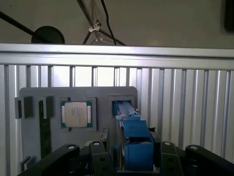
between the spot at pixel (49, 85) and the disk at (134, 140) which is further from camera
The spot at pixel (49, 85).
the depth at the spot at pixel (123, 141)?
4.6in.
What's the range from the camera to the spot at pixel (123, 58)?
10.2in.
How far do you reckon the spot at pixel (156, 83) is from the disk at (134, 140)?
6.4in.
